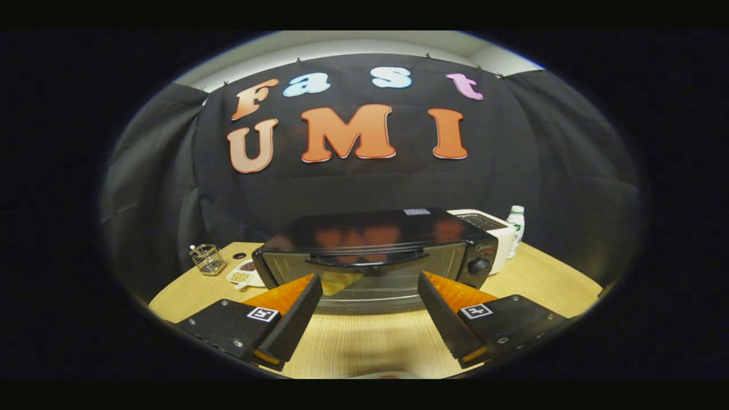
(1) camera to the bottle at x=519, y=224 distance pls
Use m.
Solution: approximately 0.402 m
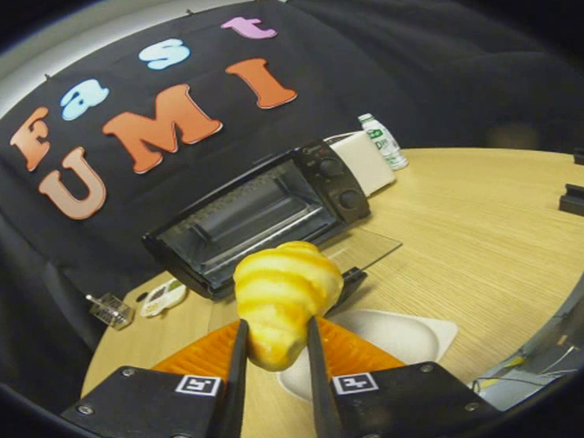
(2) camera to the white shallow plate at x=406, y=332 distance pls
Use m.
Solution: approximately 0.201 m
